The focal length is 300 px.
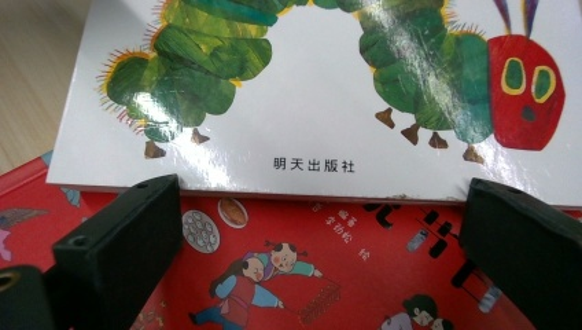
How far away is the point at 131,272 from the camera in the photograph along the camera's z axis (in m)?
0.06

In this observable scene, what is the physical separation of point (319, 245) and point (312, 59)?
0.06 meters

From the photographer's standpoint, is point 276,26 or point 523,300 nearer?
point 523,300

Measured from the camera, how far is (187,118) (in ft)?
0.28

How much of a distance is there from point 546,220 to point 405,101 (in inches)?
1.77

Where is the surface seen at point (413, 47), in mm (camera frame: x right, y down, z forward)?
(38, -36, 92)

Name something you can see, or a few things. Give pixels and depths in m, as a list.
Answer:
- red picture book (330, 274): 0.090 m
- white caterpillar book (330, 158): 0.084 m

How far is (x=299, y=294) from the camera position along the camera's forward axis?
8.7 cm

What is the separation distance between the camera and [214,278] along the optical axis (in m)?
0.09

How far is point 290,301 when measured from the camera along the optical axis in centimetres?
8.6

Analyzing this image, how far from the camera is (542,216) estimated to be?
0.202 ft

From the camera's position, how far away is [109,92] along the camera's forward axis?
88mm

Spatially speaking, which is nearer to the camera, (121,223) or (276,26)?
(121,223)

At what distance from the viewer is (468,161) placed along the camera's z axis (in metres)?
0.08

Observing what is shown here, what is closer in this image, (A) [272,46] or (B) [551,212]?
(B) [551,212]

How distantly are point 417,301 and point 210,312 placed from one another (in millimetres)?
60

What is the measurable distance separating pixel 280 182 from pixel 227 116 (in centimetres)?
2.5

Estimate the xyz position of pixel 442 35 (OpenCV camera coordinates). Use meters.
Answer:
(0.048, -0.041, 0.094)
